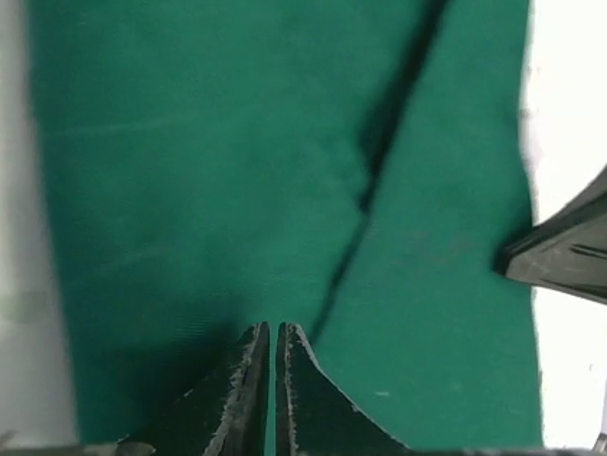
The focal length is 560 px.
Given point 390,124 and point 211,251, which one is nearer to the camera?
point 211,251

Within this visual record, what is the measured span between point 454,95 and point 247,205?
0.132 metres

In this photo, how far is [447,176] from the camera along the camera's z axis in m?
0.244

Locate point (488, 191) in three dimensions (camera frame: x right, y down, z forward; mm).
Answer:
(88, -18, 268)

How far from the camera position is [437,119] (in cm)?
23.6

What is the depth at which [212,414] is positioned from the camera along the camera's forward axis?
0.278ft

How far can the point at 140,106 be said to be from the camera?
13.1 centimetres

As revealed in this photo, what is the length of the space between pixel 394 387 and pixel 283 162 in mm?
105

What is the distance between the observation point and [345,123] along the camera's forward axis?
19.2 cm

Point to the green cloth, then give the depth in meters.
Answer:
[211,101], 0.145 meters

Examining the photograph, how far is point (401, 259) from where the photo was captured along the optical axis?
8.62 inches

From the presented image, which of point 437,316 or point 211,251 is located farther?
point 437,316

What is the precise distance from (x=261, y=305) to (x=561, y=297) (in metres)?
0.413

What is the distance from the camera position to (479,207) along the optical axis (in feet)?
0.864

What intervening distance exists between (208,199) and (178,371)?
0.152ft

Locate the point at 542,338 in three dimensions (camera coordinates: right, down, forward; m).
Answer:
(0.201, 0.092, 0.467)

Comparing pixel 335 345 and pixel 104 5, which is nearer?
pixel 104 5

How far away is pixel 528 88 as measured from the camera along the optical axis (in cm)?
35.0
